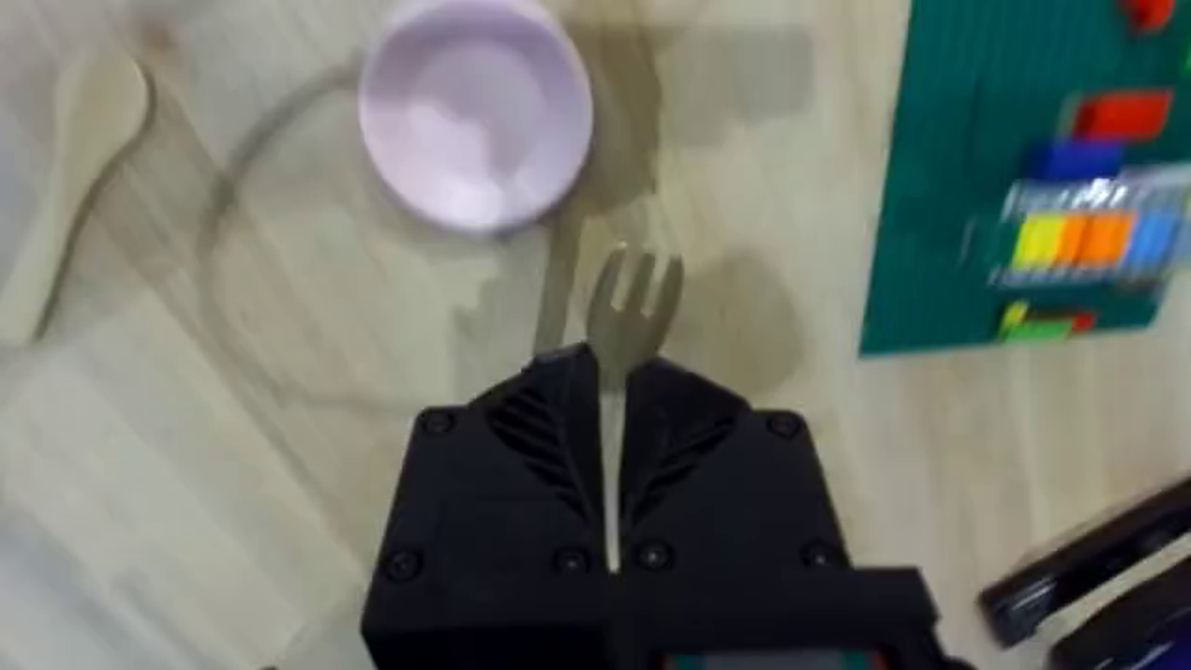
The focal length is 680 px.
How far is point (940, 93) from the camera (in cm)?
27.4
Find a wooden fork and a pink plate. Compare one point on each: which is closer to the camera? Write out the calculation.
Wooden fork: pixel (633, 302), depth ≈ 19.5 cm
Pink plate: pixel (479, 112), depth ≈ 24.1 cm
Compare the depths: 19.5 < 24.1
Closer to the camera: wooden fork
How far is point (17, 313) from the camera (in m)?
0.240
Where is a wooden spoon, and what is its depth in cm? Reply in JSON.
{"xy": [69, 164], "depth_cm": 22.7}
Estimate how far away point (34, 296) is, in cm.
24.0
